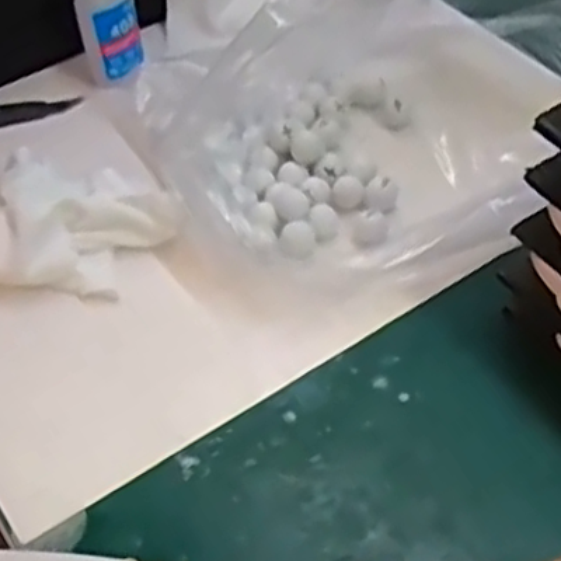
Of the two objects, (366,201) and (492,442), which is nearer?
(492,442)

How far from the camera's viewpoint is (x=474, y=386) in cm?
39.1

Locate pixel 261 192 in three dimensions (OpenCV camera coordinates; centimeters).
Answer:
(-0.9, -4.3, 45.8)

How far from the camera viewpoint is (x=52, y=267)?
0.426m

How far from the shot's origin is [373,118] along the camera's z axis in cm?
51.3

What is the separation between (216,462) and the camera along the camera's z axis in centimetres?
36.6

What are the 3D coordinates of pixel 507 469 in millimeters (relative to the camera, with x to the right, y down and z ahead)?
(95, 79, 367)

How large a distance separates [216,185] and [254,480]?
6.02 inches

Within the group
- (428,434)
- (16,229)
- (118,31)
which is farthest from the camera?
(118,31)

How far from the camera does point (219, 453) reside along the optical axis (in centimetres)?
36.8

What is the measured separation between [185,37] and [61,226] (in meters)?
0.188

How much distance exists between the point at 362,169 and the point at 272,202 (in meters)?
0.052

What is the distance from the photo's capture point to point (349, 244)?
450 millimetres

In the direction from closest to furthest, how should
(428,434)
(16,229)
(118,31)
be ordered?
(428,434) < (16,229) < (118,31)

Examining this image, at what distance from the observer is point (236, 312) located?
45.3 centimetres

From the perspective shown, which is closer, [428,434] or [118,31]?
[428,434]

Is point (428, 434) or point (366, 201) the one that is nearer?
point (428, 434)

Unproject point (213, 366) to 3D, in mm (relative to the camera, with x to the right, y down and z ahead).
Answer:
(-36, 47, 479)

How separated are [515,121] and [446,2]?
0.299 feet

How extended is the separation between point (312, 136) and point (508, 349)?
0.150m

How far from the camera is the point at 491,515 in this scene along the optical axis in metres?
0.353

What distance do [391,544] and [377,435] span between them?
4.8cm

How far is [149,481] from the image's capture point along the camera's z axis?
362mm
